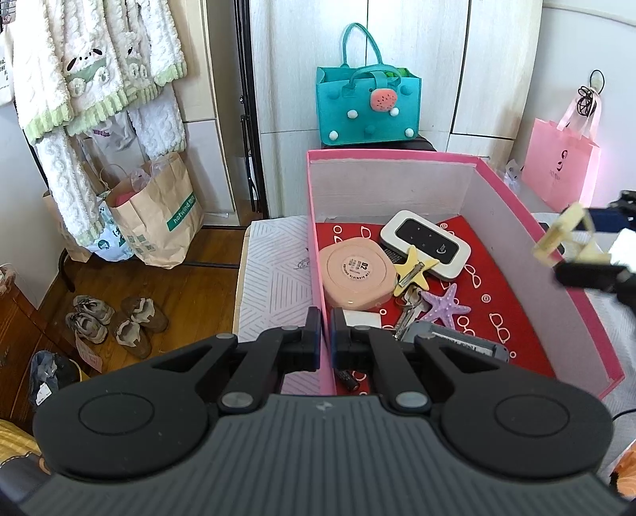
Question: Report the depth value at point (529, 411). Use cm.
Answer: About 4.7 cm.

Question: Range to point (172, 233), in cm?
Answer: About 92.6 cm.

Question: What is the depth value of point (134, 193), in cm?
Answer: About 87.4 cm.

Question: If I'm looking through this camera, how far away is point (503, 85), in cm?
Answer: About 85.1 cm.

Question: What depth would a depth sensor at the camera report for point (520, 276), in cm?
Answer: About 24.5 cm.

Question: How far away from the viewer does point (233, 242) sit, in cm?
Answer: About 125.9 cm.

